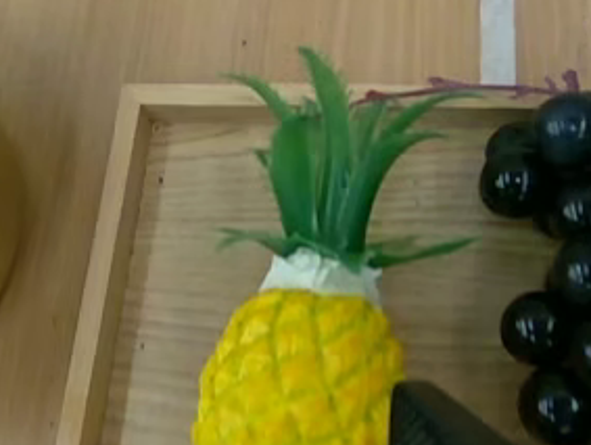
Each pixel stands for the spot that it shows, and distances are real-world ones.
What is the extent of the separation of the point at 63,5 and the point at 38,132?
5.8 cm

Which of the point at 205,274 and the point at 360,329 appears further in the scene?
the point at 205,274

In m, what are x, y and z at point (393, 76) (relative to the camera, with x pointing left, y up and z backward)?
(-0.035, 0.053, -0.293)

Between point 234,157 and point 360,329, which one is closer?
point 360,329

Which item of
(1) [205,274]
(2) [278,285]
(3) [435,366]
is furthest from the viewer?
(1) [205,274]

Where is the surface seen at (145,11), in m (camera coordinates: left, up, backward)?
(0.061, 0.085, -0.322)

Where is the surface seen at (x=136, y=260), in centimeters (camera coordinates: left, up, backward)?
(5.5, -1.3, -27.7)

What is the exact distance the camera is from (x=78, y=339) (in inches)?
10.03

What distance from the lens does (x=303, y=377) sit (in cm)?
19.8

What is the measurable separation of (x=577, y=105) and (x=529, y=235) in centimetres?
5.2

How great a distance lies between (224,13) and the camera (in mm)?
314

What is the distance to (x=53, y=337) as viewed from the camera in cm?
28.3

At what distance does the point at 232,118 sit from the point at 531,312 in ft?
0.40

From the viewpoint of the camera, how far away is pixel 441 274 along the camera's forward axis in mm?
258

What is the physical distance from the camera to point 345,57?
0.980 feet

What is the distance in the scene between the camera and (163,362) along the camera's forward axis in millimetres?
264

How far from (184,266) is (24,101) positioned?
105 mm

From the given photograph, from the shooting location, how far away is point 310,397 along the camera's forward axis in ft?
0.64

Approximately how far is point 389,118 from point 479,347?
0.257 feet

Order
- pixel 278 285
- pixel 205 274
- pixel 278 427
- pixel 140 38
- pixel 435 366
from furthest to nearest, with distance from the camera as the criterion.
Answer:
pixel 140 38
pixel 205 274
pixel 435 366
pixel 278 285
pixel 278 427

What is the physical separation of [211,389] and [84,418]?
58mm

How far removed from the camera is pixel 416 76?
11.48 inches

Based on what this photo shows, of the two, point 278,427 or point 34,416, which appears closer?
point 278,427
